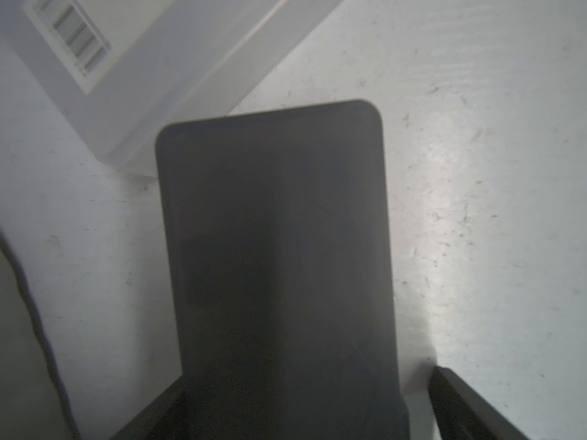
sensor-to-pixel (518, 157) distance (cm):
8.7
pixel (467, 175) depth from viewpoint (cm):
8.9
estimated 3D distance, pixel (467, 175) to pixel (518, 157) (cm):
1.8
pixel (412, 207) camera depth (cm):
9.1
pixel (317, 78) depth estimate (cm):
9.1
